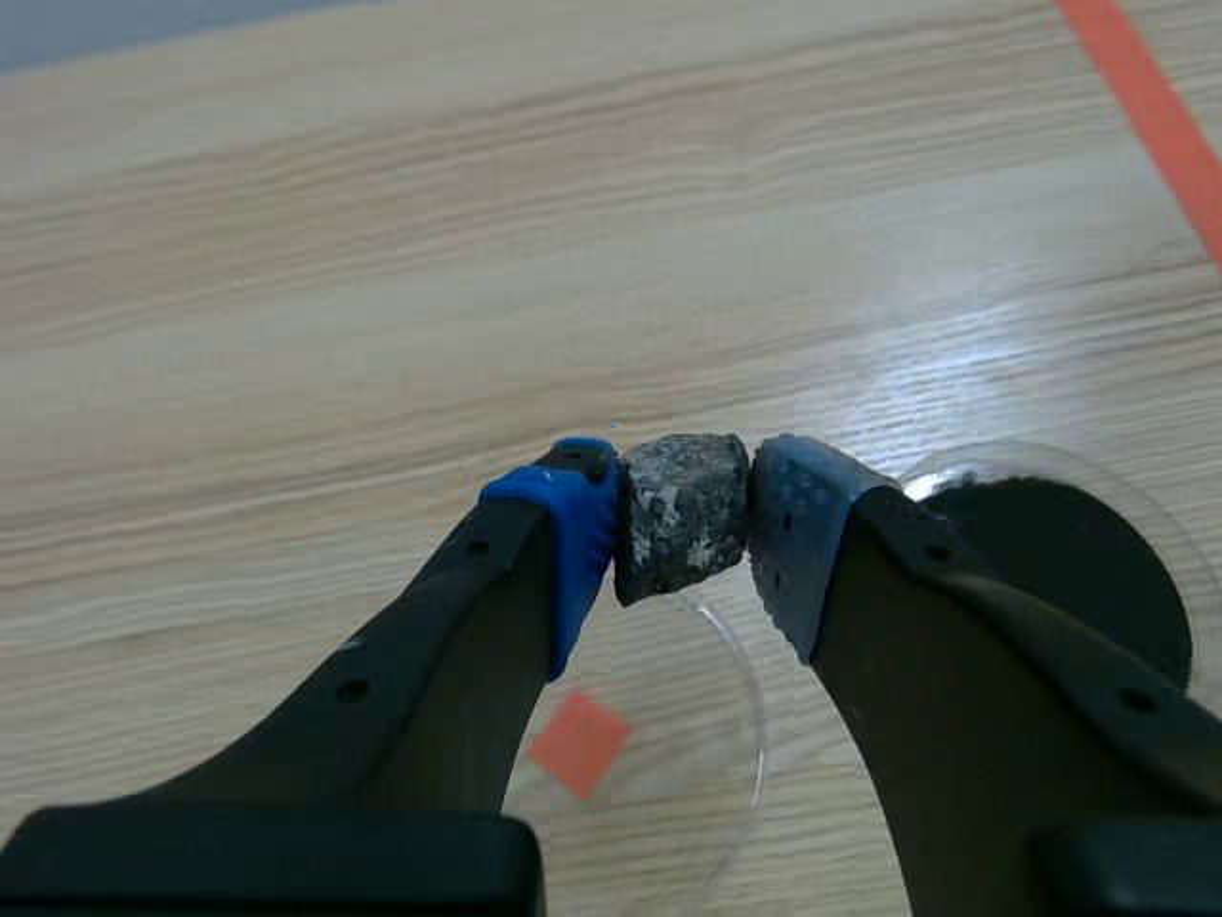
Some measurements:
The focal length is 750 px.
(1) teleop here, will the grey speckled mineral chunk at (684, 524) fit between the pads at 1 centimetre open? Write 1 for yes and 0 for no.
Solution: 0
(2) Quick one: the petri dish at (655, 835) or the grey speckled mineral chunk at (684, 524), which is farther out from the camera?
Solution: the petri dish
